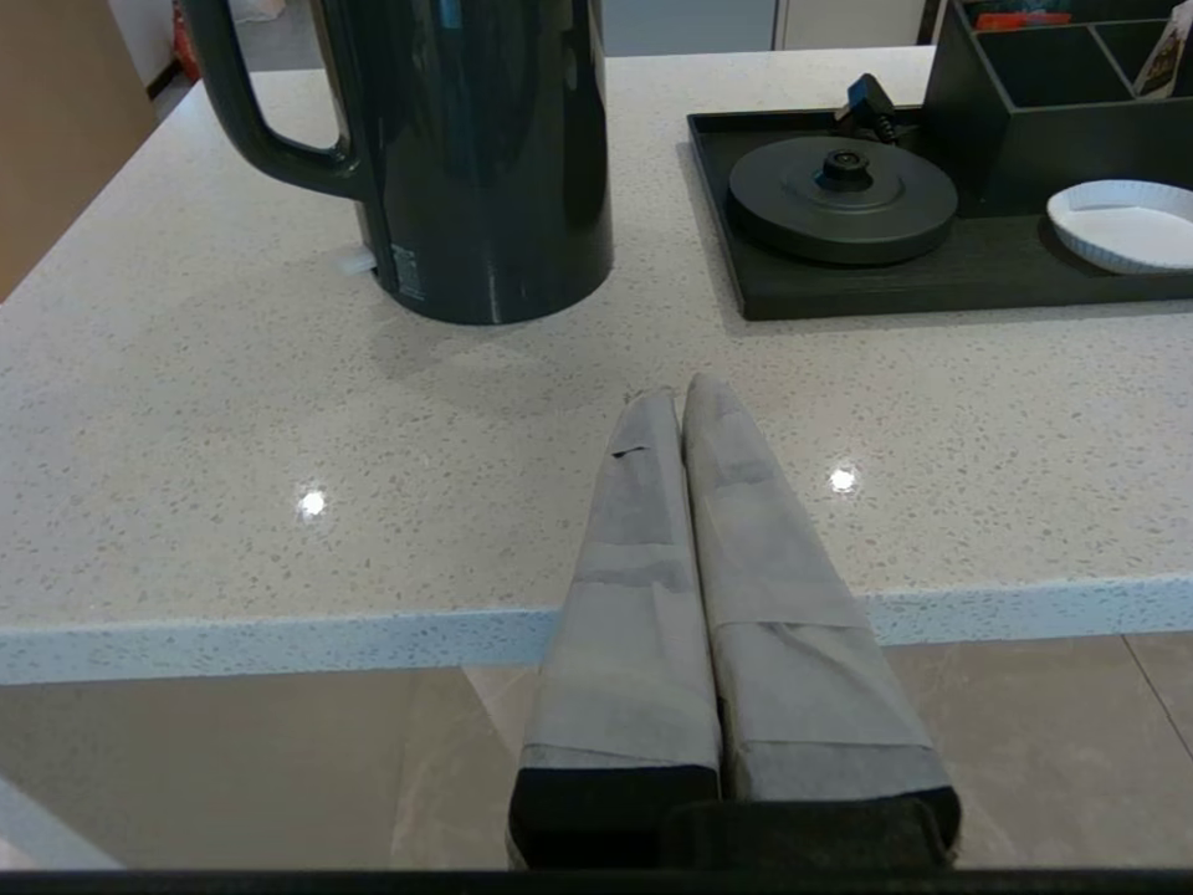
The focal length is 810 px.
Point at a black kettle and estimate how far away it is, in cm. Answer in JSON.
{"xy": [480, 149], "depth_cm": 38.4}
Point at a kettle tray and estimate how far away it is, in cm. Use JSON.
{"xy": [1002, 266], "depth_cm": 47.3}
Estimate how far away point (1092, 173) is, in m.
0.505
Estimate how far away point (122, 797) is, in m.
0.483
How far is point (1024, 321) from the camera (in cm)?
44.0
